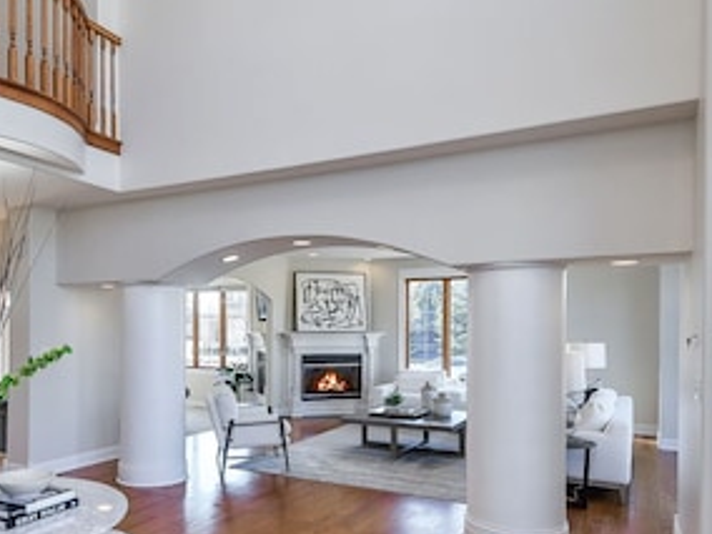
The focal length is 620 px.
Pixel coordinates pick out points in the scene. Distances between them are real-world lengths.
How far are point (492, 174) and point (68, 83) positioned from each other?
9.68 ft

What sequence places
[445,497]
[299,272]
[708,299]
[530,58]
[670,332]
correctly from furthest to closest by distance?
[299,272]
[670,332]
[445,497]
[530,58]
[708,299]

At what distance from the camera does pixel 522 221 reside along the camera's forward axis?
12.9 feet

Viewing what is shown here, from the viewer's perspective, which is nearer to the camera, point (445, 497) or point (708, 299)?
point (708, 299)

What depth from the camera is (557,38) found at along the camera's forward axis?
366cm

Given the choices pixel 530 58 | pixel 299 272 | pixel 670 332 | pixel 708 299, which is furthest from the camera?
pixel 299 272

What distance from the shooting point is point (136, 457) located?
501 cm

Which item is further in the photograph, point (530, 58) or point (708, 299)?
point (530, 58)

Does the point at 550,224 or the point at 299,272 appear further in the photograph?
the point at 299,272

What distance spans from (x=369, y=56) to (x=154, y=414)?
331 cm

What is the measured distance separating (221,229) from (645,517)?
12.6ft

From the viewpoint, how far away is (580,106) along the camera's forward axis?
11.7 ft

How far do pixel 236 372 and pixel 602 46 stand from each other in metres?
7.12

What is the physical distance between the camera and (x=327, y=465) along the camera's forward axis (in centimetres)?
594

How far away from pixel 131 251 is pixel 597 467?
4297 mm

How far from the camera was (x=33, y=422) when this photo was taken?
5114mm

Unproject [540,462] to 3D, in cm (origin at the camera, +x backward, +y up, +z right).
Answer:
(-379, -120, 108)

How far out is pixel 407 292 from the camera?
32.5 ft

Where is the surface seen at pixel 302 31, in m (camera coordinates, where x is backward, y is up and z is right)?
(-4.30, 1.54, -0.41)

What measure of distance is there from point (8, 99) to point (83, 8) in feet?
4.61

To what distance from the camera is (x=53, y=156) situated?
3932 mm

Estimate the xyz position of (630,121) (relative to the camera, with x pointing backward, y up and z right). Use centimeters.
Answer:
(-365, 74, 142)

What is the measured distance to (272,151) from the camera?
4305 mm
